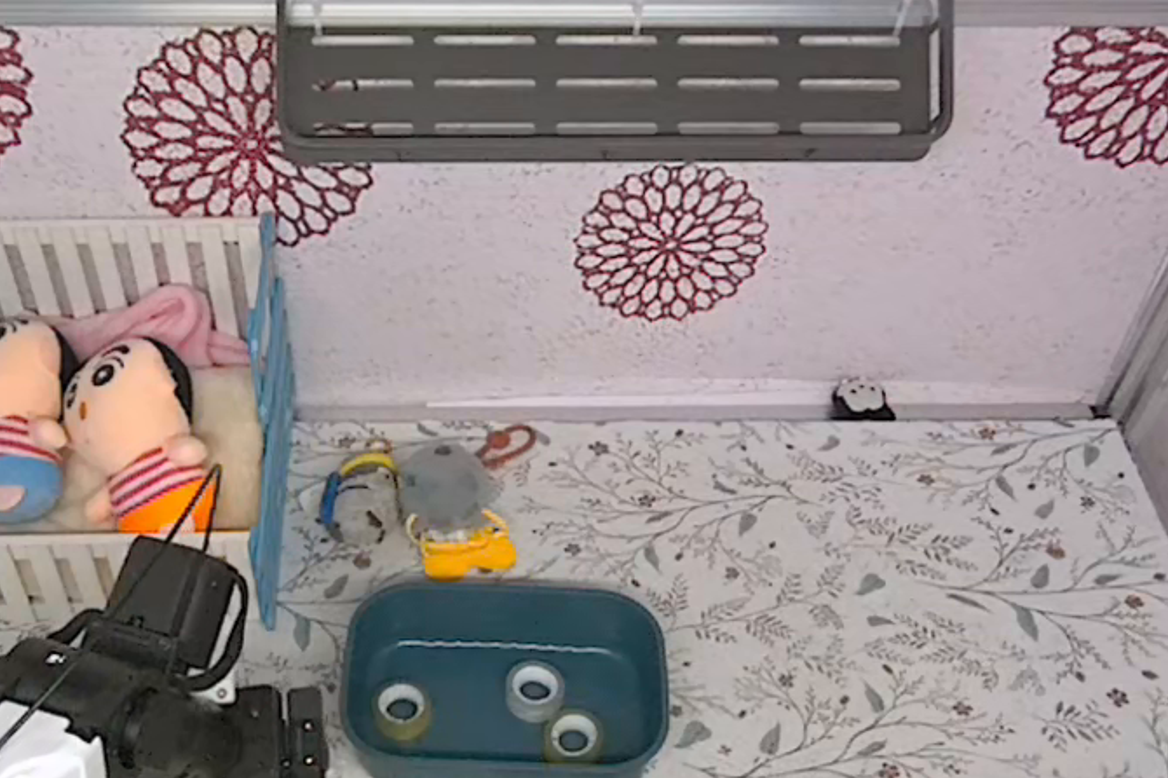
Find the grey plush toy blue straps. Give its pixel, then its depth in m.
(361, 498), 1.112 m
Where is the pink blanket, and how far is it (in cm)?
(182, 316), 112.6 cm
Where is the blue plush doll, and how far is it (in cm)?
(6, 381), 107.4 cm
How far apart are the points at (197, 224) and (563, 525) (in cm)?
41.2
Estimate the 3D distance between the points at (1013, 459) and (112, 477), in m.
0.820
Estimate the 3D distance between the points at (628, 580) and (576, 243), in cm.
30.3
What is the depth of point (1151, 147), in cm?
108.8
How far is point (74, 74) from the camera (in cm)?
101.5
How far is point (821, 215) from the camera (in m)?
1.134
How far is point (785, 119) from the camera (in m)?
0.961
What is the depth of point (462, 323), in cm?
122.2
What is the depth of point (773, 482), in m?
1.200
